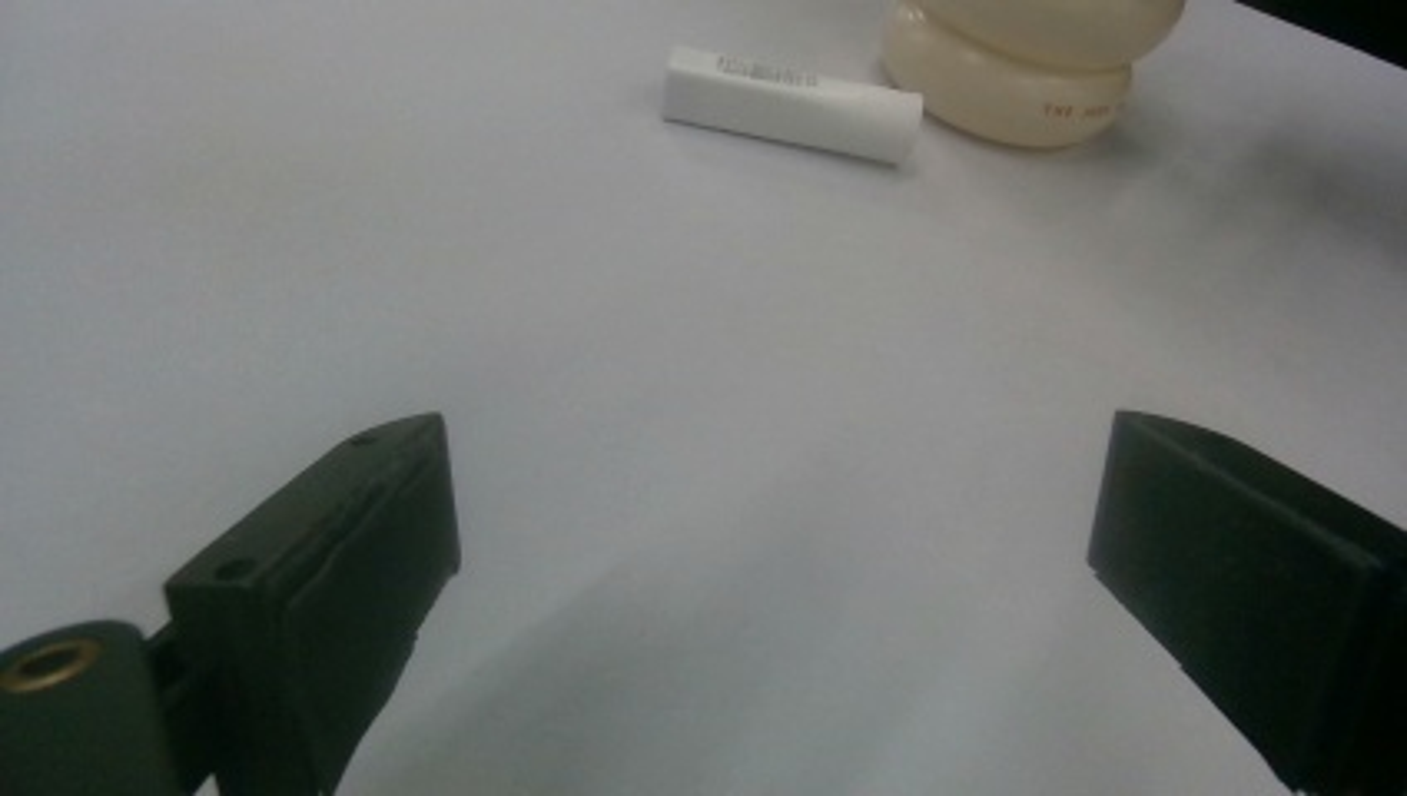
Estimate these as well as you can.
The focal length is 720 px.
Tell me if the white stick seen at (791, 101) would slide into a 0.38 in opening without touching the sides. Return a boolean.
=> False
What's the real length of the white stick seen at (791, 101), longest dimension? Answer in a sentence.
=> My estimate is 3.4 in.
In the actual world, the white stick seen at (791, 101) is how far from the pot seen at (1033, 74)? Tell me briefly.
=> Just about 3.6 in.
